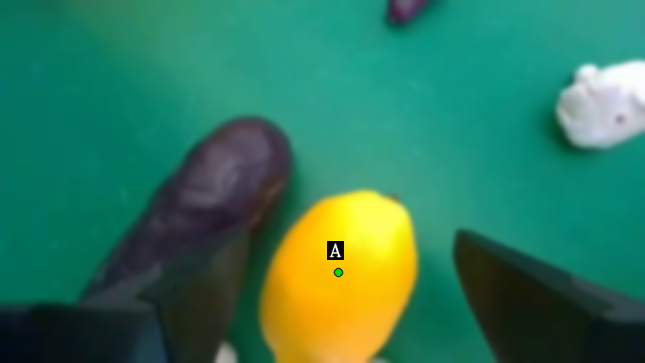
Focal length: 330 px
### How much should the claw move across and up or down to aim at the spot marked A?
7 mm to the left / 2 mm down

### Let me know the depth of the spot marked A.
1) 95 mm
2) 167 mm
1) 95 mm

